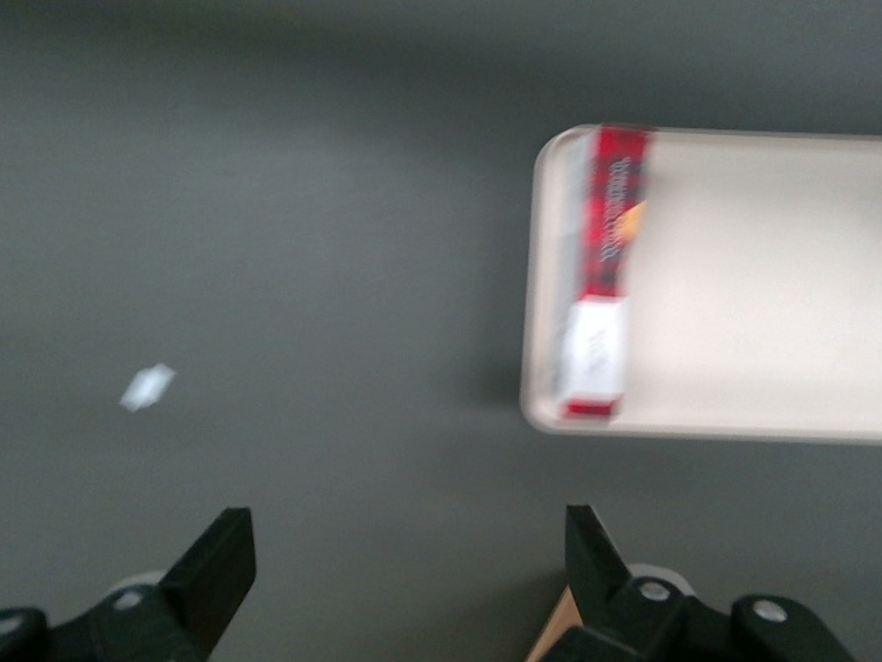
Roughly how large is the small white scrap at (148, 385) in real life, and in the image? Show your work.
Actual size: about 5.6 cm
Edge pixels: (132, 412), (162, 364)
Size in pixels = sqrt((162 - 132)^2 + (412 - 364)^2) = 57 px
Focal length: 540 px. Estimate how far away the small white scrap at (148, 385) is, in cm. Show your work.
Depth = focal length * actual size / size in pixels = 540 * 5.6 / 57 = 53.1 cm
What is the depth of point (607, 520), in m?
0.513
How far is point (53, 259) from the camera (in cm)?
48.4
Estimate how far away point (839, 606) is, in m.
0.523
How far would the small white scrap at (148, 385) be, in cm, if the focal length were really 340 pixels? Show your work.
Depth = focal length * actual size / size in pixels = 340 * 5.6 / 57 = 33.4 cm
